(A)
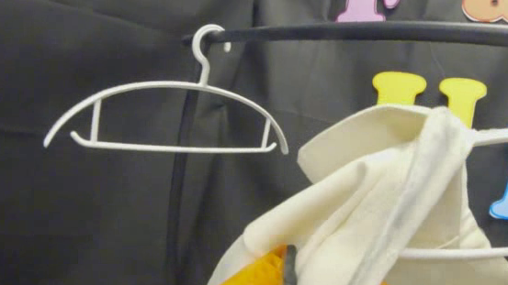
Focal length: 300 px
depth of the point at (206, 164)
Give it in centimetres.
~109.4cm.

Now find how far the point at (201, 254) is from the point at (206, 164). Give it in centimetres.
~41.9cm.

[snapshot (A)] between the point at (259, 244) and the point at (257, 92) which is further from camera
The point at (257, 92).

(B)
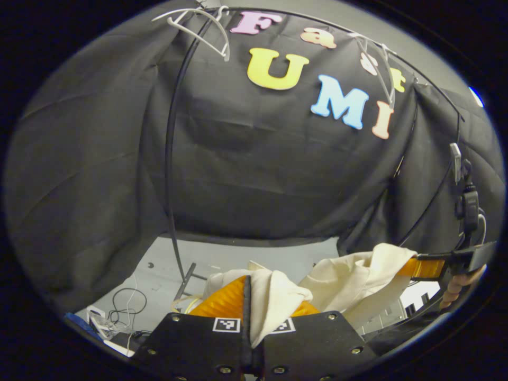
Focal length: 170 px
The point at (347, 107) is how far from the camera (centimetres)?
~78.6cm.

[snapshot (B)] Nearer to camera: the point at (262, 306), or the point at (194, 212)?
The point at (262, 306).

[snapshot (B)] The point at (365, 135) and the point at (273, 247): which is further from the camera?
The point at (273, 247).

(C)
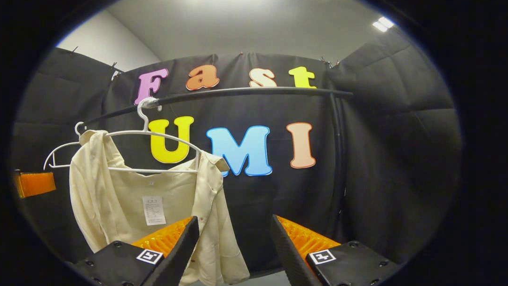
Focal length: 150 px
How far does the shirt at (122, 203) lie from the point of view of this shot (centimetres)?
~21.2cm.

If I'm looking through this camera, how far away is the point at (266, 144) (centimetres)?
~84.7cm.

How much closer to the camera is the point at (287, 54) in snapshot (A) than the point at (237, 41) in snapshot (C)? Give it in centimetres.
44.2cm.

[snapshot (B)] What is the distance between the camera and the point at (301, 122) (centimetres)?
~84.4cm.

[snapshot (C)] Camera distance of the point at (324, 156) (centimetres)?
~87.6cm.

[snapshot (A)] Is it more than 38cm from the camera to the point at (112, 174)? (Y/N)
Y.

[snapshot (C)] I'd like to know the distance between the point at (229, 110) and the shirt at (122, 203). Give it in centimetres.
~75.4cm.

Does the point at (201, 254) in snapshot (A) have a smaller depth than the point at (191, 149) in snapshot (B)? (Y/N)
N.

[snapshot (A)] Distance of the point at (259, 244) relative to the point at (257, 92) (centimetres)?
~94.5cm.

